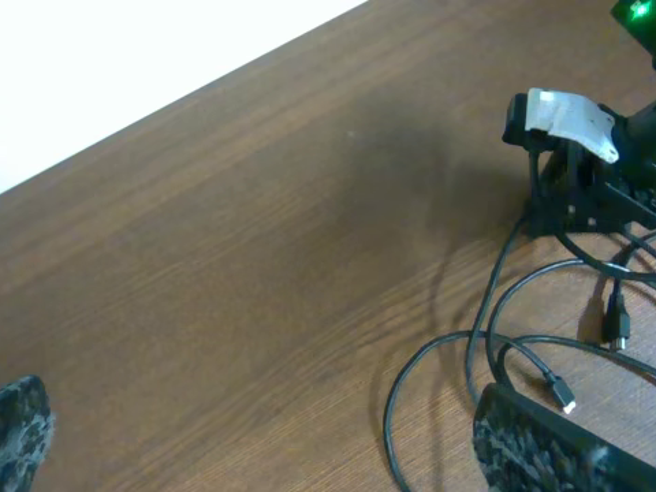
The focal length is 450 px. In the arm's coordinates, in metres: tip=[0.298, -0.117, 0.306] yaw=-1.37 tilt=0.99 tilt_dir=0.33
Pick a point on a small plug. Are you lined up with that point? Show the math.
Small plug: at (562, 394)
Where the gripper would land if it went straight down: (335, 475)
Offset right in the image ≈ 0.187 m
Offset up in the image ≈ 0.058 m
Image right, in the arm's axes = (cos(yaw), sin(yaw)) = (cos(-1.37), sin(-1.37)) = (0.199, -0.980)
Image up, in the arm's axes = (-sin(yaw), cos(yaw)) = (0.980, 0.199)
Move = offset right × image right + offset up × image up = 0.187 × (0.199, -0.980) + 0.058 × (0.980, 0.199) = (0.094, -0.172) m
Target = tip + move = (0.298, -0.117) + (0.094, -0.172) = (0.392, -0.289) m
Length of the move = √(0.094² + (-0.172)²) = 0.196 m
Lined up (within 0.02 m)? 0.196 ≥ 0.02, so no
